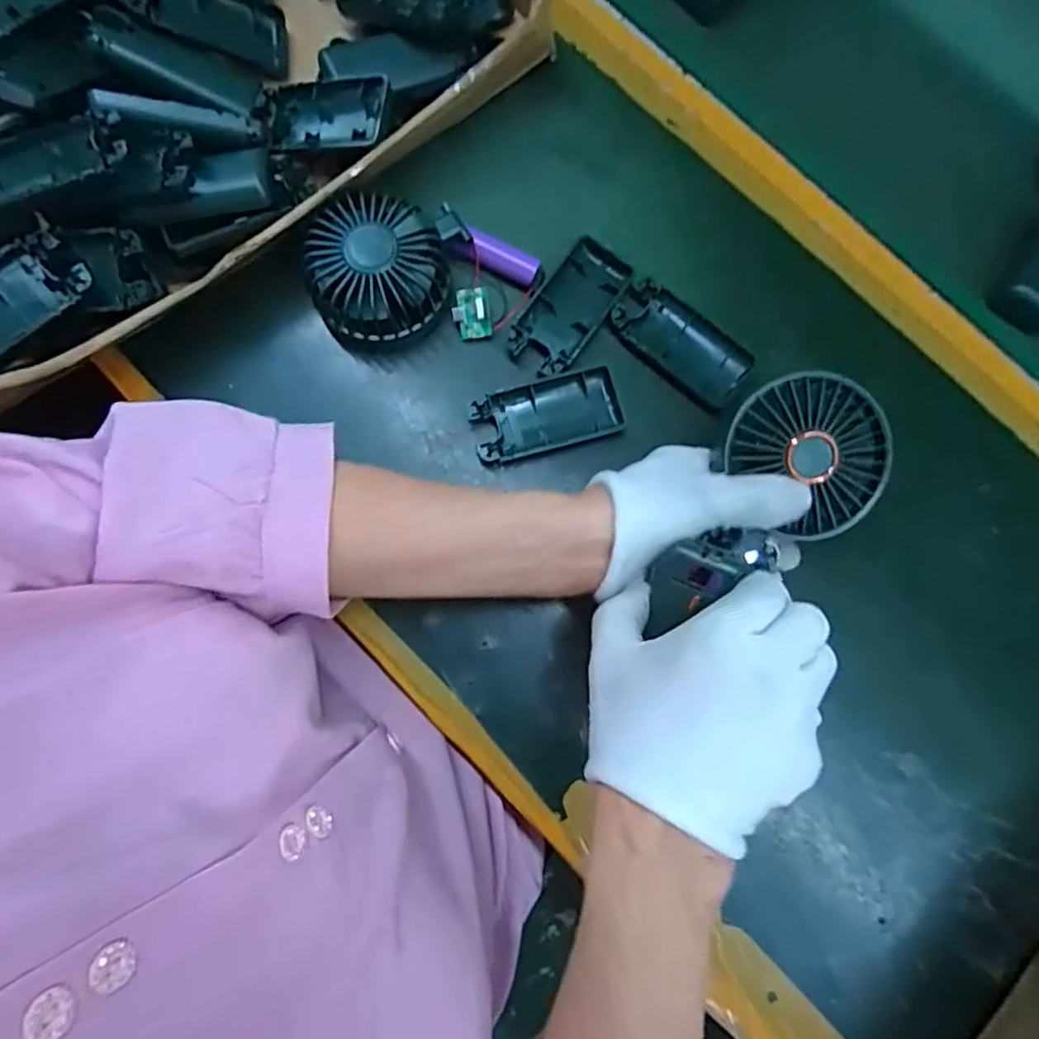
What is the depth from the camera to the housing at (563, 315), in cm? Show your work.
Opposite edges: (604, 247), (516, 363)
Physical size across the view: about 9.5 cm
Apparent size = sqrt((604 - 516)^2 + (363 - 247)^2) = 146 px
Focal length: about 620 px
Depth = focal length * physical size / apparent size = 620 * 9.5 / 146 = 40.3 cm
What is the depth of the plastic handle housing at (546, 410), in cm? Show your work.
Opposite edges: (477, 447), (621, 408)
Physical size across the view: about 9.5 cm
Apparent size = sqrt((621 - 477)^2 + (447 - 408)^2) = 149 px
Depth = focal length * physical size / apparent size = 620 * 9.5 / 149 = 39.5 cm
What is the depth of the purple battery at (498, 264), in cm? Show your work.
Opposite edges: (448, 237), (539, 280)
Physical size across the view: about 6.6 cm
Apparent size = sqrt((539 - 448)^2 + (280 - 237)^2) = 101 px
Depth = focal length * physical size / apparent size = 620 * 6.6 / 101 = 40.5 cm
